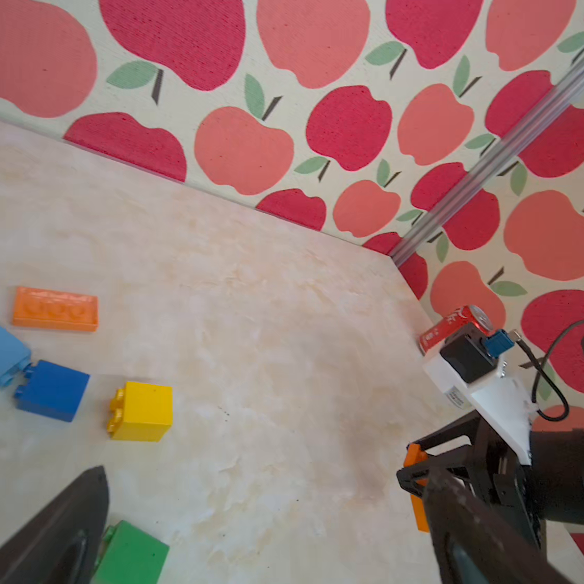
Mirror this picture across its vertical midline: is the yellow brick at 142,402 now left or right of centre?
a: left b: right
b

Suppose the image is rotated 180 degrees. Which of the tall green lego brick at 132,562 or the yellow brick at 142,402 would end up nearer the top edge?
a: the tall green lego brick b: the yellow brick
a

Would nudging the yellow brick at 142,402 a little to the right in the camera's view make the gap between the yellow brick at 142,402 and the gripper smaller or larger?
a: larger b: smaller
b

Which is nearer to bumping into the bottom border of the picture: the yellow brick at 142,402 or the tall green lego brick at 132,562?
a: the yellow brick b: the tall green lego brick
b

